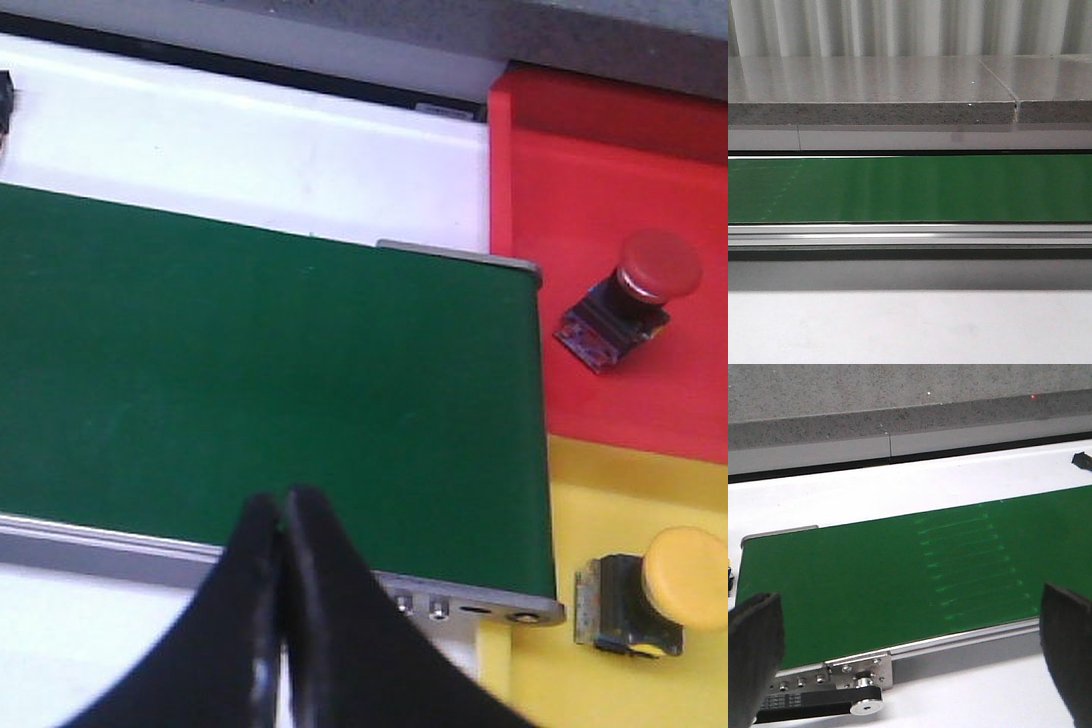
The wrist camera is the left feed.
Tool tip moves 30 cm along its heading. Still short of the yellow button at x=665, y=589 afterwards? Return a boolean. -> false
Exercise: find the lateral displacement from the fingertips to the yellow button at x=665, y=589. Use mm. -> 135 right
